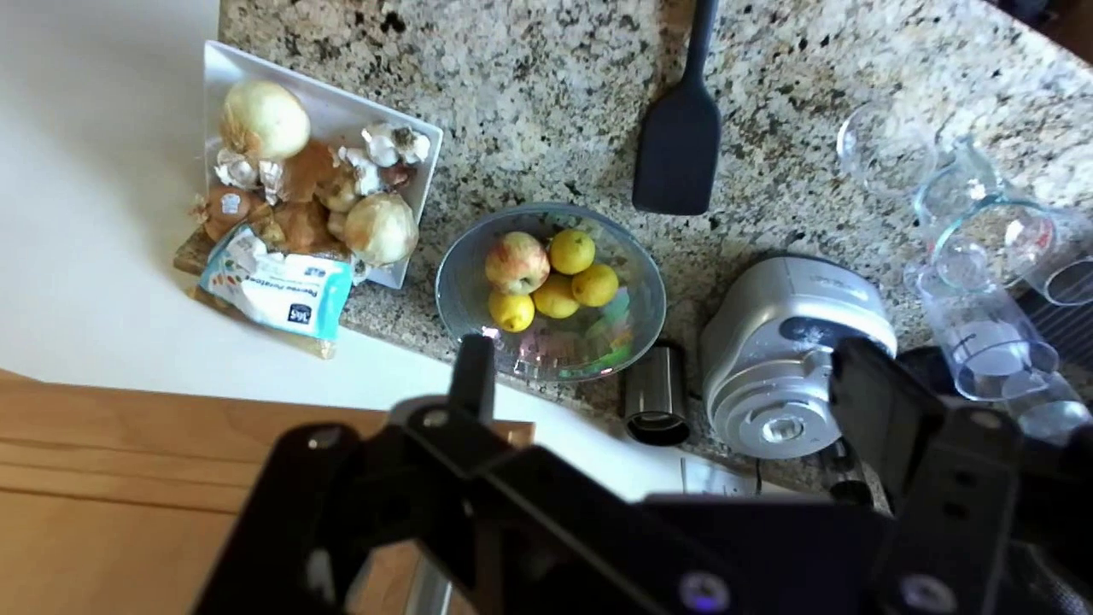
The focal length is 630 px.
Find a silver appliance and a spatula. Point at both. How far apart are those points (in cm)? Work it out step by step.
Silver appliance: pixel (798, 304), depth ≈ 74.4 cm
Spatula: pixel (680, 126), depth ≈ 71.7 cm
Gap across the image ≈ 25.0 cm
Depth gap = 74.4 − 71.7 = 2.7 cm
Straight-line distance = √(gap across the image² + depth gap²) = √(25.0² + 2.7²) = 25.1 cm
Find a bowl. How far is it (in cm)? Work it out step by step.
Position in the image: (575, 348)
Opposite edges: (435, 292), (664, 292)
Apparent size = 664 − 435 = 229 px
Real size ≈ 29.2 cm
Depth = focal length × real size / apparent size = 630 × 29.2 / 229 = 80.3 cm
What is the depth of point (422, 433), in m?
0.111
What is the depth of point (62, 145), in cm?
88.4
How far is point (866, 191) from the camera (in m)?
0.764
